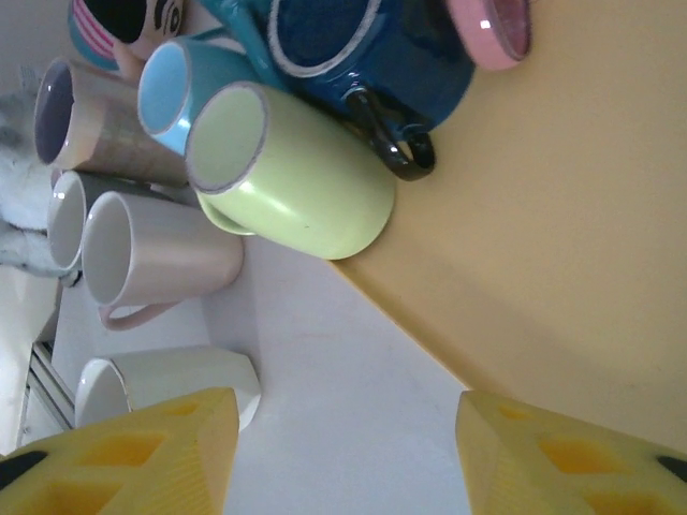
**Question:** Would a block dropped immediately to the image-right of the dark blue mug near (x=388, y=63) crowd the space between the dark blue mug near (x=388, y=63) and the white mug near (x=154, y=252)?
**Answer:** no

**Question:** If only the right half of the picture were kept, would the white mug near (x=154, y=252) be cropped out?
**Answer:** yes

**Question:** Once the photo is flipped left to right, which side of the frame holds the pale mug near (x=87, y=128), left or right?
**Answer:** right

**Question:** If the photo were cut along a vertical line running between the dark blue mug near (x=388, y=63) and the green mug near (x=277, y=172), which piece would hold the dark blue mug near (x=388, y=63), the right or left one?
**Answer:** right

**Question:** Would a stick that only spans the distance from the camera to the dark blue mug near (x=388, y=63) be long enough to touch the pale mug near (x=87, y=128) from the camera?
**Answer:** no

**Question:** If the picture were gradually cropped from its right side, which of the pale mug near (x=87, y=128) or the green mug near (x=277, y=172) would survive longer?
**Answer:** the pale mug

